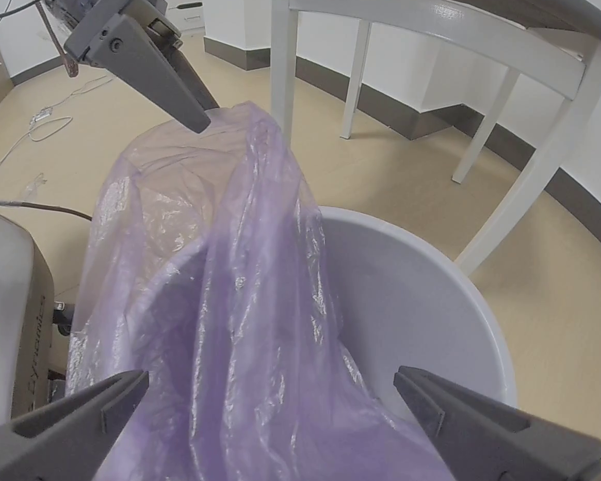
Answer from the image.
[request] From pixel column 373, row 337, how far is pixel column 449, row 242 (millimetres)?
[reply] 360 millimetres.
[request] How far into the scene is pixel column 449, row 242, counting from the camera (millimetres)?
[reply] 518 millimetres.
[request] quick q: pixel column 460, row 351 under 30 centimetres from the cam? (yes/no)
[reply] Yes.
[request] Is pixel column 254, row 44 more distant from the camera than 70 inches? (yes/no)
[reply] No.
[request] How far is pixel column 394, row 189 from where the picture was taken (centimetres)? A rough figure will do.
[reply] 61 centimetres.
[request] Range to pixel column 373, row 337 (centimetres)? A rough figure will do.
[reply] 26 centimetres.
